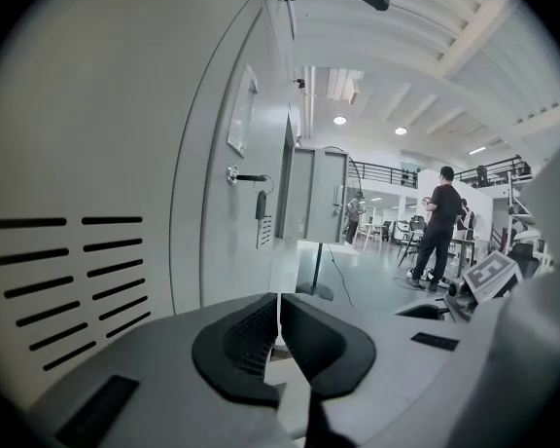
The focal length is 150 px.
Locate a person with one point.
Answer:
(439, 228)

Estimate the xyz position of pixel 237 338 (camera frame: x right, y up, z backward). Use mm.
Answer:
(-20, -54, -58)

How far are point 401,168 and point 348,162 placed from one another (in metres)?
6.489

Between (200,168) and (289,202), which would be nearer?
(200,168)

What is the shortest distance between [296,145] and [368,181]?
19.755ft

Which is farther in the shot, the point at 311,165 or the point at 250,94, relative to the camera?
the point at 311,165

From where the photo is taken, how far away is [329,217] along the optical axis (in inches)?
24.48

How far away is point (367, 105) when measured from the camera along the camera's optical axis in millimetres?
3710

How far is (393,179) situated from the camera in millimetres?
5098

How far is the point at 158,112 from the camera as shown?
0.168 feet

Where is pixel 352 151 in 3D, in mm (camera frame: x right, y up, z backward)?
(2882, 2868, -5103)

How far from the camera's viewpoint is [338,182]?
1.992ft

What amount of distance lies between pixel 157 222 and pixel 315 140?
6338 millimetres

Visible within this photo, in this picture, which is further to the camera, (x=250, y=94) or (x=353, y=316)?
(x=250, y=94)

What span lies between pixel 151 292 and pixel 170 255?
0.025 m

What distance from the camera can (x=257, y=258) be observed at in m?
0.265

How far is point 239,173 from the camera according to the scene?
0.156m

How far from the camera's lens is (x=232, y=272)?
6.66 inches
